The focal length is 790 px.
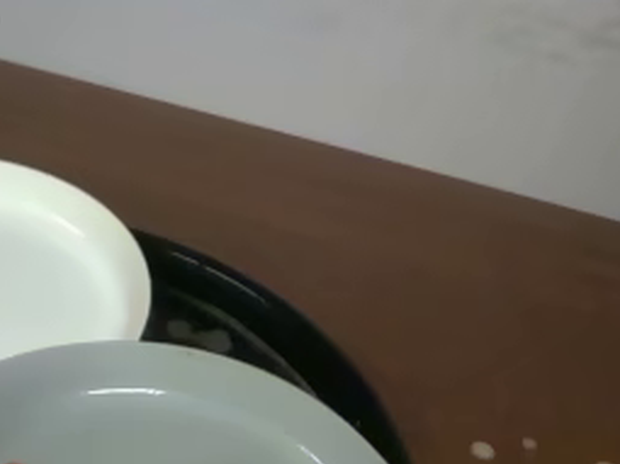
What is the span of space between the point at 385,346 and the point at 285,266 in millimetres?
83

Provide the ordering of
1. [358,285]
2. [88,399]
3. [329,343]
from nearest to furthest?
1. [88,399]
2. [329,343]
3. [358,285]

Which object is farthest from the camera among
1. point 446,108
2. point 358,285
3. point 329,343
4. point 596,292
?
point 446,108

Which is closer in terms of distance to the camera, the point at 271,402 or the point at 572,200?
the point at 271,402

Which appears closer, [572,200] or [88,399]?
[88,399]

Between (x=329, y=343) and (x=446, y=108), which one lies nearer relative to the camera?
(x=329, y=343)

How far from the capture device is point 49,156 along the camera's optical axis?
52.9cm

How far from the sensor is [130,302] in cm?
37.1

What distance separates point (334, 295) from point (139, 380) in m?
0.164

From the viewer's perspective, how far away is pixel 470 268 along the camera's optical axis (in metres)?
0.514

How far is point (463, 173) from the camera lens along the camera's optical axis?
0.634m

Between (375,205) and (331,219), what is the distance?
48 mm

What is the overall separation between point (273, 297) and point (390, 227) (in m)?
0.162

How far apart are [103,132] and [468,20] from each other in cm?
28.0

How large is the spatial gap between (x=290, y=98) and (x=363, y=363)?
28.5 centimetres

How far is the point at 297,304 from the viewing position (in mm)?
439

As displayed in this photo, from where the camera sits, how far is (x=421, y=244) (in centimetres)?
53.0

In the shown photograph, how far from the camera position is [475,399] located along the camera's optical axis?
401mm

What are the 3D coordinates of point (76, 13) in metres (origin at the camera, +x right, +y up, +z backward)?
(-0.186, 0.175, -0.625)

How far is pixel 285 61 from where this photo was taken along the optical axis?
24.22 inches

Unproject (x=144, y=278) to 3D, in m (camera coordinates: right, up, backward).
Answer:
(-0.078, -0.022, -0.376)

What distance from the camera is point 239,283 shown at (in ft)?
1.336

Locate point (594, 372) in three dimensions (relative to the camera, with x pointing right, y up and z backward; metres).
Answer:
(0.159, -0.079, -0.441)
